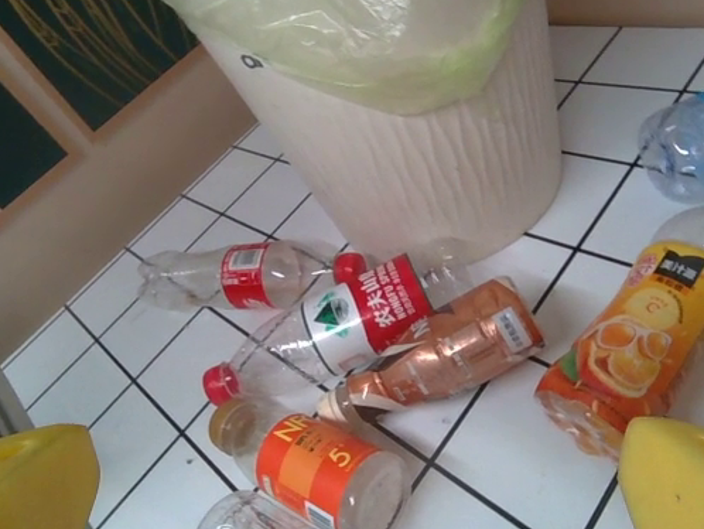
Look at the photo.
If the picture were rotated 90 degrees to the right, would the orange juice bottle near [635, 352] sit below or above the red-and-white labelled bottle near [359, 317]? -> below
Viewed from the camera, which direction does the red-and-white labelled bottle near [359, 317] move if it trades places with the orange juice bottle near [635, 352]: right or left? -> right
